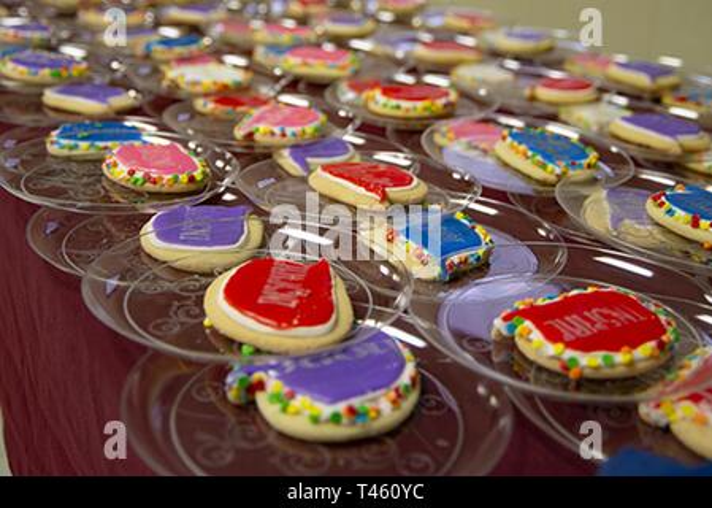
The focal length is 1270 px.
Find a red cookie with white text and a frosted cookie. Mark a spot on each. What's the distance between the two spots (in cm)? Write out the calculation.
Red cookie with white text: at (590, 334), depth ≈ 61.9 cm
Frosted cookie: at (333, 391), depth ≈ 58.0 cm
Offset in the image plane ≈ 12.7 cm
Depth offset = 61.9 - 58.0 = 3.9 cm
Distance = sqrt(offset in the image plane^2 + depth offset^2) = sqrt(12.7^2 + 3.9^2) = 13.3 cm
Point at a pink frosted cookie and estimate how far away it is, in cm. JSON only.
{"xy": [156, 169], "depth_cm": 79.1}
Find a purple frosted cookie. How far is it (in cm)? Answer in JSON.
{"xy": [91, 99], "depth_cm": 95.3}
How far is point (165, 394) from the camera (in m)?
0.585
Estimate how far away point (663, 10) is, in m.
1.285
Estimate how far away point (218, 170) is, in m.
0.830
